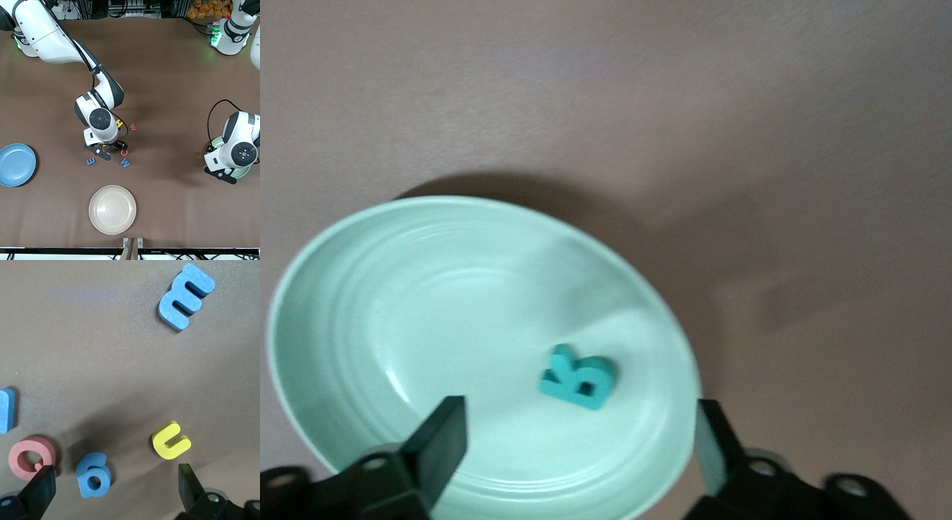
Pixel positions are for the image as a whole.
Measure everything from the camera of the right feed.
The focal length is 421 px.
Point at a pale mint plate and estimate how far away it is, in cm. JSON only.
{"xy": [390, 314], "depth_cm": 20.4}
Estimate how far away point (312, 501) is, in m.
0.099
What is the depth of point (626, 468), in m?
0.222
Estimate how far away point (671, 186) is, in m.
0.174
